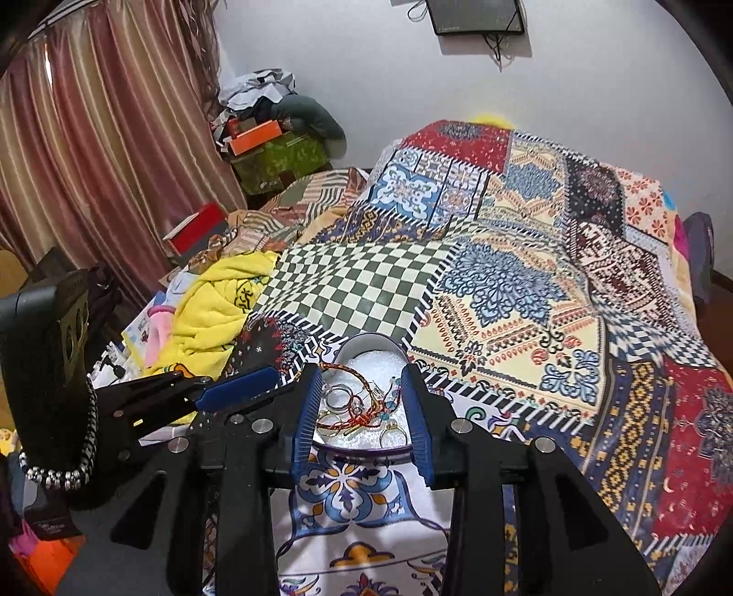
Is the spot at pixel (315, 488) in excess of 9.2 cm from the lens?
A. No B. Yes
B. Yes
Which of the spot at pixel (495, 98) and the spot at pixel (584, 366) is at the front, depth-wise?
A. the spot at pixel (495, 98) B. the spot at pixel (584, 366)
B. the spot at pixel (584, 366)
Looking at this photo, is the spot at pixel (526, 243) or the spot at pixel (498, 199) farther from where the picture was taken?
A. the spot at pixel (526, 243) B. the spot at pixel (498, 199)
B. the spot at pixel (498, 199)
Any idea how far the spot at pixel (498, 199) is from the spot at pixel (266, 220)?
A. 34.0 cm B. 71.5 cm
B. 71.5 cm
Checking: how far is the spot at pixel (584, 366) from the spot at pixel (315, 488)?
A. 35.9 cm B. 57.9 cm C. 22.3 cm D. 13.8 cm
C. 22.3 cm
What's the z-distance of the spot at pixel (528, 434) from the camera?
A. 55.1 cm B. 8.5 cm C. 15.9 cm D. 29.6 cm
C. 15.9 cm
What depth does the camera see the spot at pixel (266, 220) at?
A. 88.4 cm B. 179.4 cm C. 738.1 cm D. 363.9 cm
A. 88.4 cm
